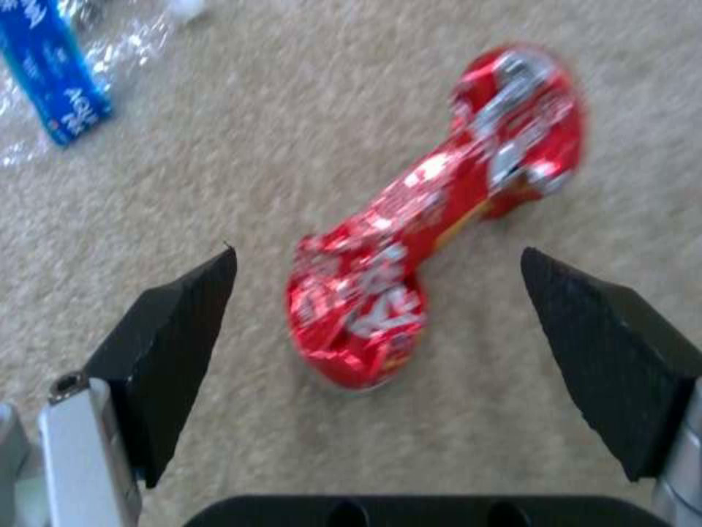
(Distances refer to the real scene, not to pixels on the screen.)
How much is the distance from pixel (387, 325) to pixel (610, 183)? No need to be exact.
0.12 meters
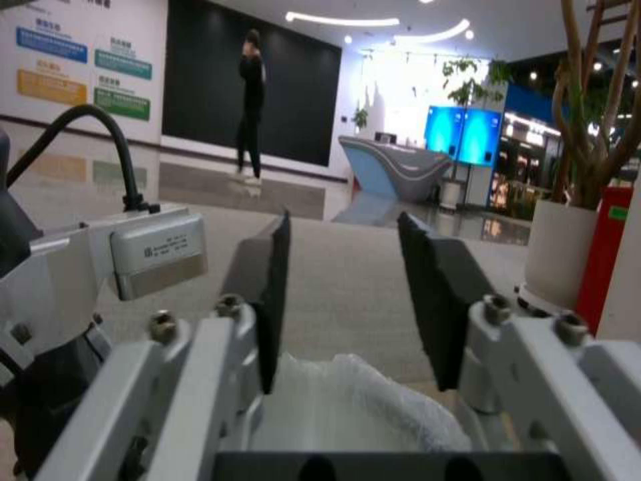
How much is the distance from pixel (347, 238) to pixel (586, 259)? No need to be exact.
1.52 meters
